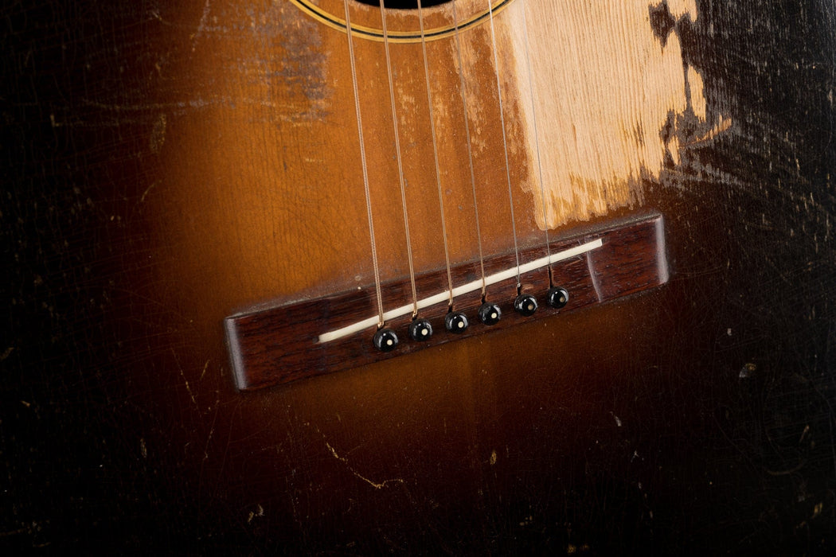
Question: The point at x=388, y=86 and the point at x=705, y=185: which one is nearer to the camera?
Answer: the point at x=388, y=86

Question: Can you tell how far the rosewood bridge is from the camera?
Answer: 390 mm

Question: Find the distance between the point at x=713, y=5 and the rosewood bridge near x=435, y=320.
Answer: 170 mm

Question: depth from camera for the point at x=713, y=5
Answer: 438 mm

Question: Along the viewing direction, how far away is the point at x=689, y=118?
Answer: 439 mm

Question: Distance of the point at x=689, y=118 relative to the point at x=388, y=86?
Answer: 131 mm

